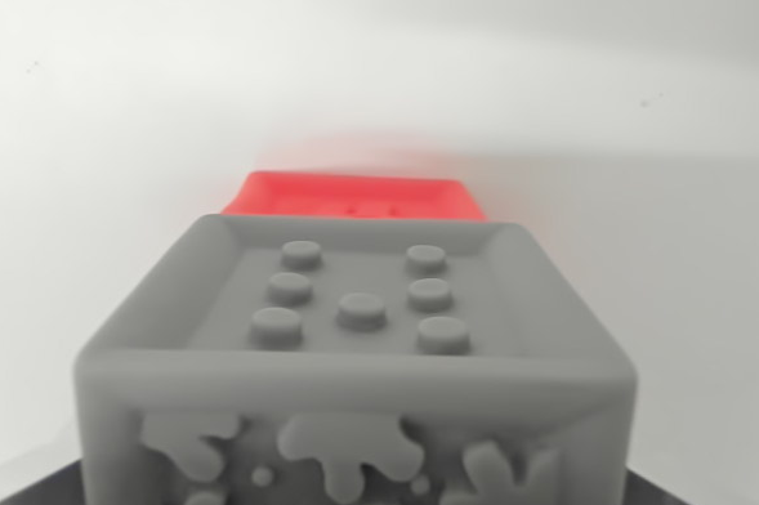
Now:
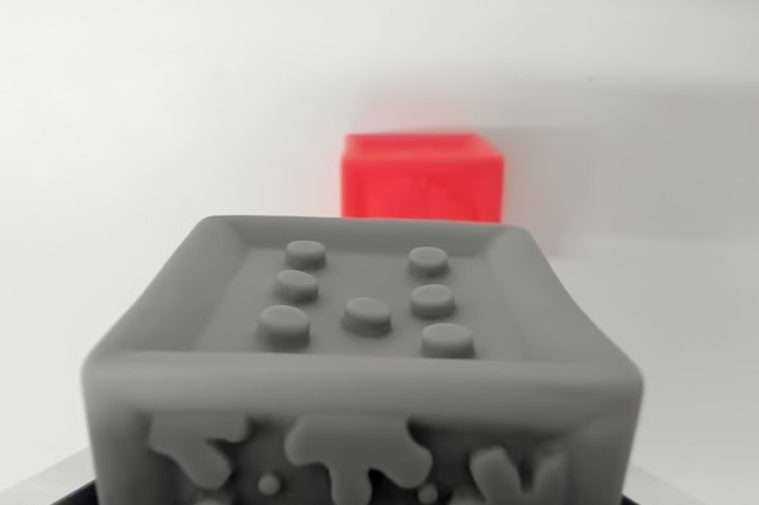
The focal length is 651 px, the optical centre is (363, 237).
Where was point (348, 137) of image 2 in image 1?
[254, 174]
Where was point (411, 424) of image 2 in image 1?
moved
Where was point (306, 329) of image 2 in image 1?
moved
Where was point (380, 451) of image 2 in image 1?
moved
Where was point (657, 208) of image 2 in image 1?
[736, 305]
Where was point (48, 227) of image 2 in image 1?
out of view
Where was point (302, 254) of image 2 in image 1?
moved
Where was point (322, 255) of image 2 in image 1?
moved
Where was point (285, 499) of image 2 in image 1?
moved
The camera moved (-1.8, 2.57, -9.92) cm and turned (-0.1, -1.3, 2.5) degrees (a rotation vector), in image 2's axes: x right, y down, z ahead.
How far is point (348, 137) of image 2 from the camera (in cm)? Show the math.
Same point in image 1: (254, 174)
Lens distortion: small
Corrected for the turn = (254, 174) rotated by (0.1, 1.3, -2.5) degrees = (266, 178)
Parallax in x = 266 - 348 = -82 px
Pixels from centre = 266 - 363 = -97 px
Depth = (focal length × move right - pixels from centre × move ahead) / parallax = (651 × (-1.8) - (-97) × (-9.92)) / (-82) = (-1171.8 - 962.24) / (-82) = -2134.04 / (-82) = 26.0 cm
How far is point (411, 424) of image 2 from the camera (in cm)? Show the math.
Same point in image 1: it moved, so can't triangulate
Estimated depth ≈ 7.1 cm
